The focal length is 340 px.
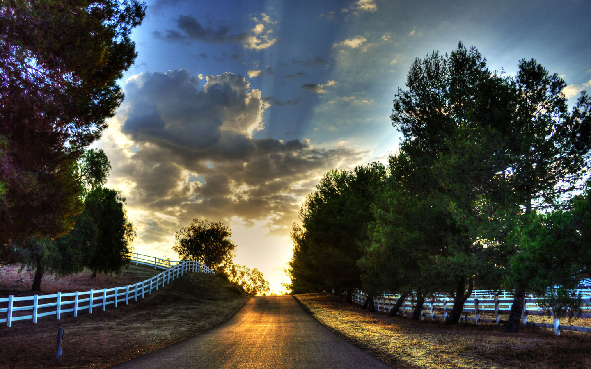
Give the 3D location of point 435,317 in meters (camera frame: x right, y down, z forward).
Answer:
(7.87, 7.50, 19.31)

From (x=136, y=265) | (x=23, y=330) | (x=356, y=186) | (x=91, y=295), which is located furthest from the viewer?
(x=136, y=265)

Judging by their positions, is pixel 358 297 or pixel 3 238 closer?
pixel 3 238

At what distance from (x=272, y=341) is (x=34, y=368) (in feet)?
19.9

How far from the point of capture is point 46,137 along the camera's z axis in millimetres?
10492

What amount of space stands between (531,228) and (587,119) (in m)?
7.90

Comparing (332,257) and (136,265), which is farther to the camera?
(136,265)

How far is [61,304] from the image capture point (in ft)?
49.6

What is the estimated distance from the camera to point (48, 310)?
17.1m

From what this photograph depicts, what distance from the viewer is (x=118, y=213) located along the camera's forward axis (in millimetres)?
28938

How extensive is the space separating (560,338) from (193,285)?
26676 mm

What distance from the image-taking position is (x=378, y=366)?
24.4 ft

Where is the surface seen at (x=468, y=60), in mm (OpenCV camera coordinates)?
(7544, -5414, 14961)

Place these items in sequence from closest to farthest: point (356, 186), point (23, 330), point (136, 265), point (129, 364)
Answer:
1. point (129, 364)
2. point (23, 330)
3. point (356, 186)
4. point (136, 265)

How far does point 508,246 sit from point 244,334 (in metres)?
9.38

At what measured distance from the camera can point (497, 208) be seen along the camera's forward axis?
10.9 m

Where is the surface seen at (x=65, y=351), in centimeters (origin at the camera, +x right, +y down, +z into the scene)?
(-646, 468, 963)

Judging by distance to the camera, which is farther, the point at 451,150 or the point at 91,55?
the point at 451,150

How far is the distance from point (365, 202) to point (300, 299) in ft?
43.4

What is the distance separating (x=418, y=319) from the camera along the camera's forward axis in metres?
19.4

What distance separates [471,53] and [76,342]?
18.6 meters

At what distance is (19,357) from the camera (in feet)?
29.0

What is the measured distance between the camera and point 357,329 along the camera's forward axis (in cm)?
1409
